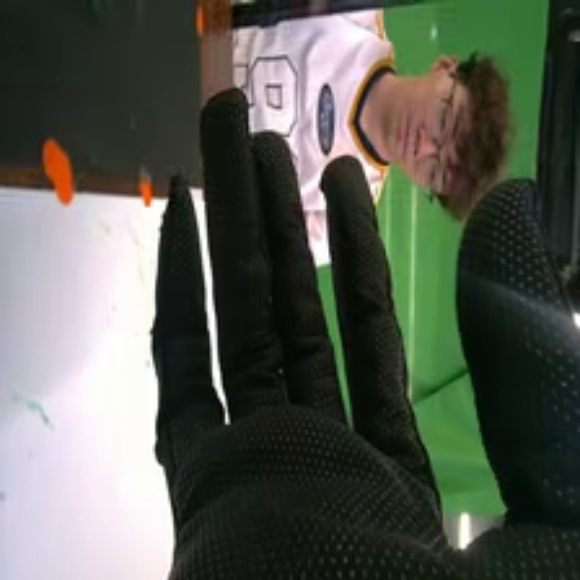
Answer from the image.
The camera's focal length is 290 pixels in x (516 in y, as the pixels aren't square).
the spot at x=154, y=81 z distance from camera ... 264 millimeters
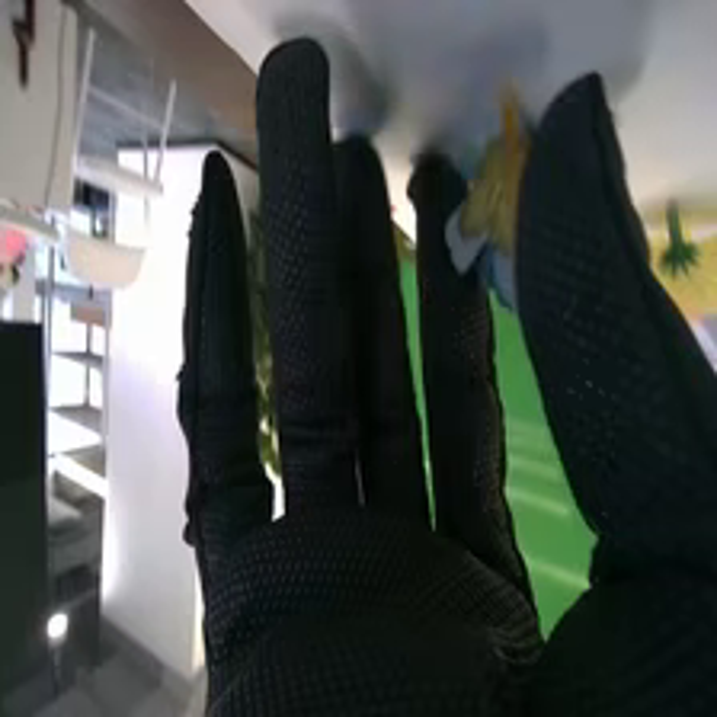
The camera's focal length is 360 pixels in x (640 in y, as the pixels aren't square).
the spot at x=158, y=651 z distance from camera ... 2899 millimeters
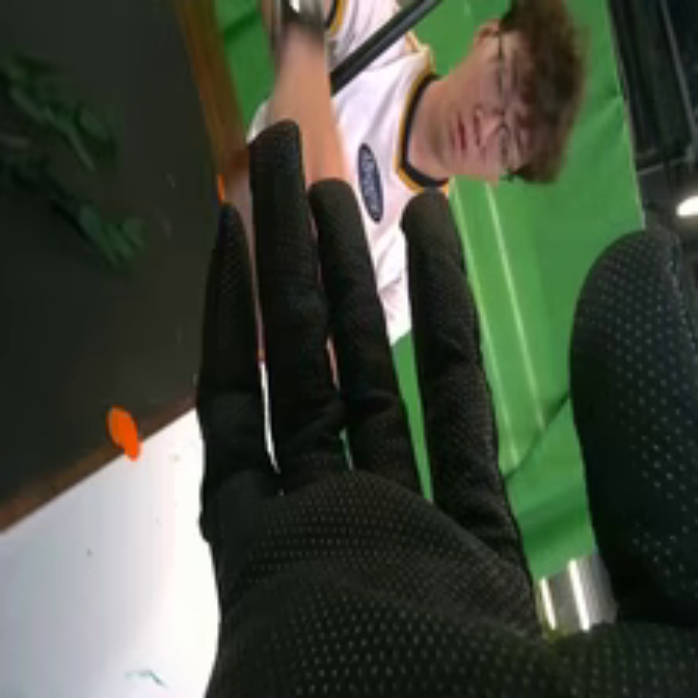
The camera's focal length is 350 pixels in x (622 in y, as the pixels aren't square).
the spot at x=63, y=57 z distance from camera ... 227 millimeters
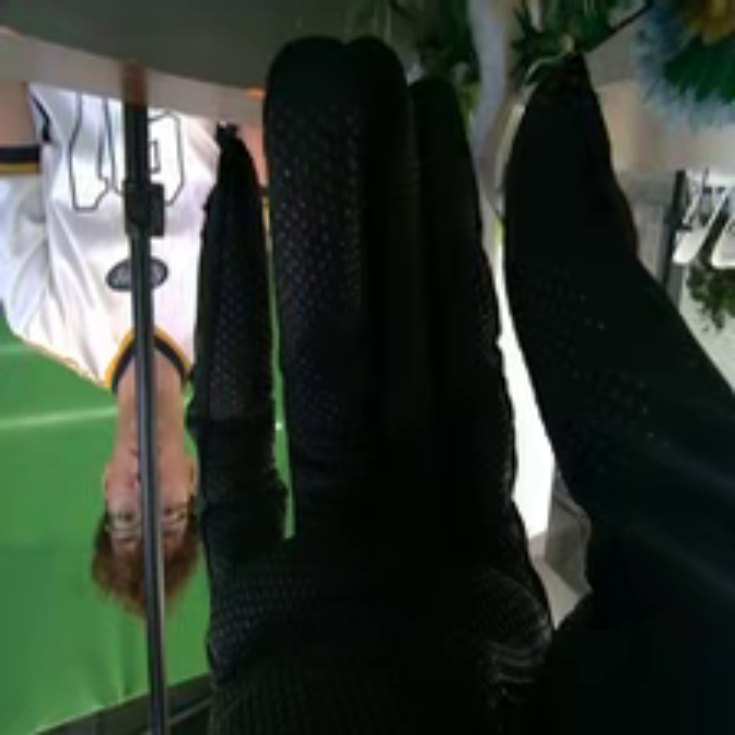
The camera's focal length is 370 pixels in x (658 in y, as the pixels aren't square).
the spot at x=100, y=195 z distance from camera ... 647 millimeters
